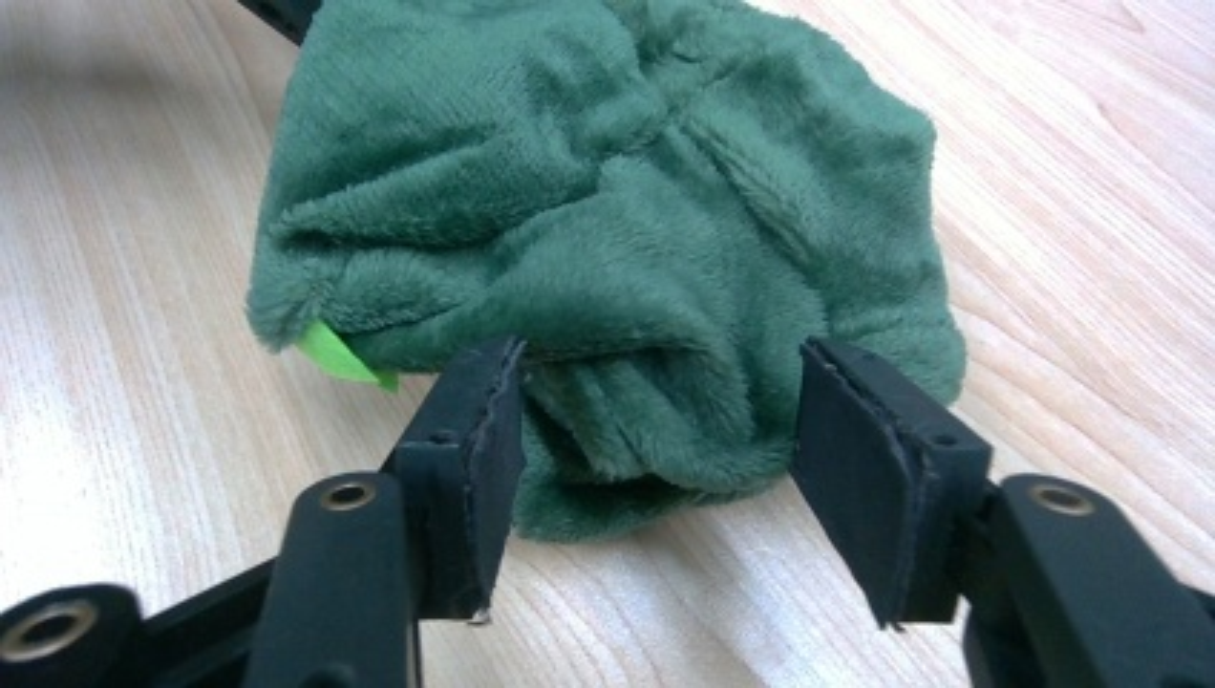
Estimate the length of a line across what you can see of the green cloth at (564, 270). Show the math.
True span ~ 14.1 cm
Edge pixels: (253, 270), (941, 270)
Apparent span = 941 - 253 = 688 px
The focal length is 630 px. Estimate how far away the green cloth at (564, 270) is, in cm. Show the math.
Depth = focal length * true span / apparent span = 630 * 14.1 / 688 = 12.9 cm
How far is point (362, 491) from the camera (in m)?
0.068
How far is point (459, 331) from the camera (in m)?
0.109
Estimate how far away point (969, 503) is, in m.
0.068
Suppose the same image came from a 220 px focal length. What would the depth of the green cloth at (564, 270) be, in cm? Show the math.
Depth = focal length * true span / apparent span = 220 * 14.1 / 688 = 4.5 cm
